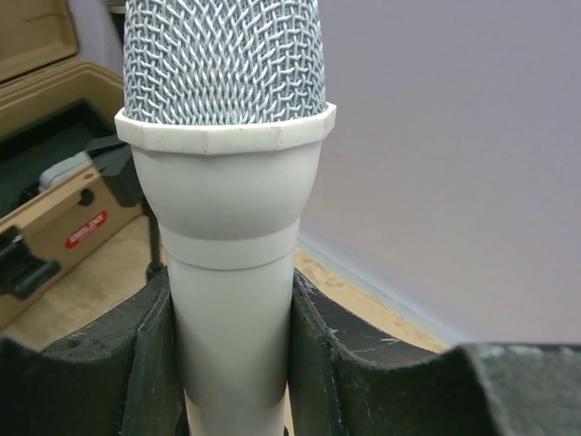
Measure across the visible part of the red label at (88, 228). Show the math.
Actual span: about 7.5 cm
Opposite edges: (65, 246), (106, 215)
Span in the image = sqrt((106 - 65)^2 + (246 - 215)^2) = 51 px
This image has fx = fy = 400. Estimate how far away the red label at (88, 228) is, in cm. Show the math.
Depth = focal length * actual span / span in the image = 400 * 7.5 / 51 = 58.8 cm
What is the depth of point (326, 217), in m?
0.646
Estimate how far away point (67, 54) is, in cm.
67.3
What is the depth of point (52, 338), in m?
0.517
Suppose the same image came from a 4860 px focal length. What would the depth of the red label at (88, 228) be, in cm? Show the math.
Depth = focal length * actual span / span in the image = 4860 * 7.5 / 51 = 714.7 cm
